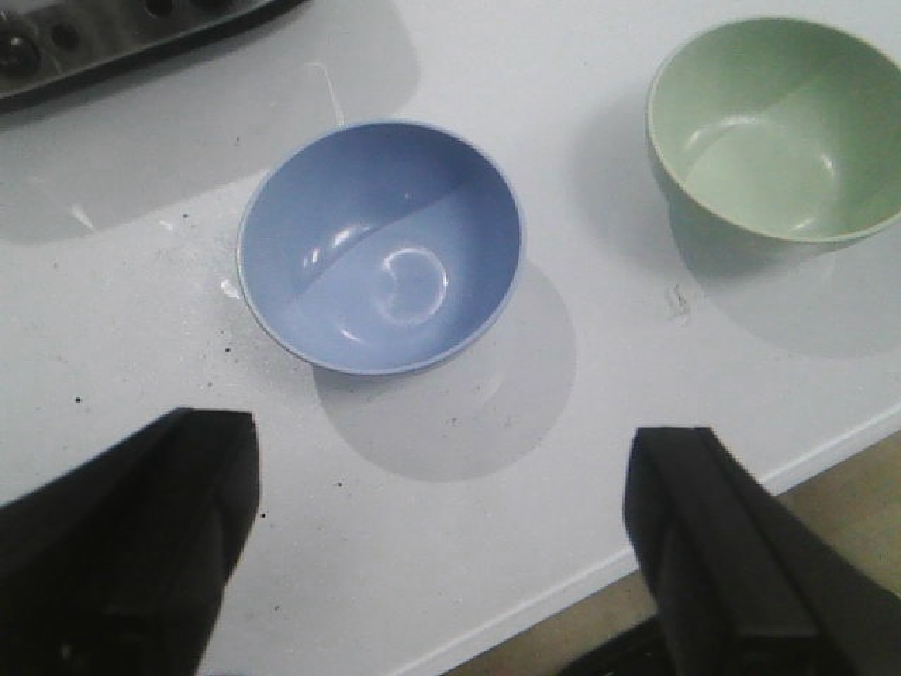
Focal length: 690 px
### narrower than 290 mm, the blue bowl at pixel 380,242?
yep

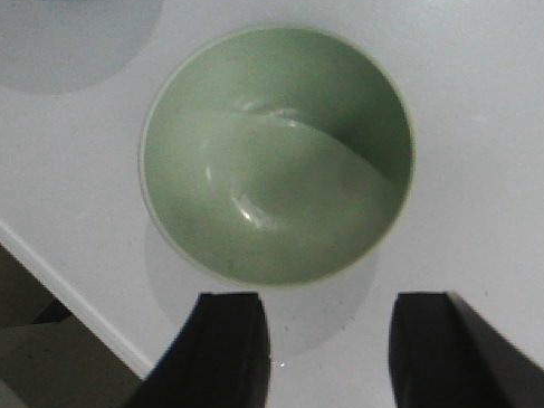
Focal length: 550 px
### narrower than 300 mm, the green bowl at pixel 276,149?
yep

